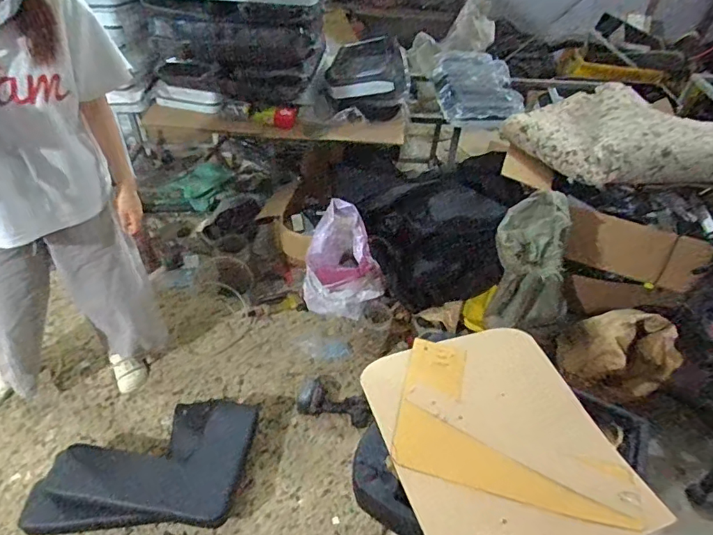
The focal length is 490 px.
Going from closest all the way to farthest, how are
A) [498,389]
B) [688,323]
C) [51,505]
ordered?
[498,389] → [51,505] → [688,323]

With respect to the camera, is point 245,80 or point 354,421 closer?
point 354,421

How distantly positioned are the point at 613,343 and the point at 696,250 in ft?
1.674

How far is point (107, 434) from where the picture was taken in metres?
1.631

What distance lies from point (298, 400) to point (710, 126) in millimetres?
1827

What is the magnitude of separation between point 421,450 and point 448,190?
1218 mm

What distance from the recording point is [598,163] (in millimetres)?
1792

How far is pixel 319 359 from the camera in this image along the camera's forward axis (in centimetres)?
185.1

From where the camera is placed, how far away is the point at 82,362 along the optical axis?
1.802 metres

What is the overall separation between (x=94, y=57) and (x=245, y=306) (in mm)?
1112

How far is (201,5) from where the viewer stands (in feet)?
5.850

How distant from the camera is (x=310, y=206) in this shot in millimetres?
2177

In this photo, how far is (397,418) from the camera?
113.0 centimetres

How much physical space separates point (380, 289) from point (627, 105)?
120.9 centimetres

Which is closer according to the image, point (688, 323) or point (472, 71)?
point (688, 323)

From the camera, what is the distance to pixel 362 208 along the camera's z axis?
225.1 centimetres

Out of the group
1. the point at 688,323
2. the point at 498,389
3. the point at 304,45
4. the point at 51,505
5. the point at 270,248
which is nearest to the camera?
the point at 498,389

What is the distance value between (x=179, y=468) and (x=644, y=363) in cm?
161.3

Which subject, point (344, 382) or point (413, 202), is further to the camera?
point (413, 202)

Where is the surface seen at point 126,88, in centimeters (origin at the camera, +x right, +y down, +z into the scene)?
(-95.1, -73.8, 199.0)

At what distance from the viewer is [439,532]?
0.956m

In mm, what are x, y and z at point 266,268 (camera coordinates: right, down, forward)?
(-398, 5, 2159)

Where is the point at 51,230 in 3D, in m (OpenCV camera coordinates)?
(-0.753, -0.092, 1.190)
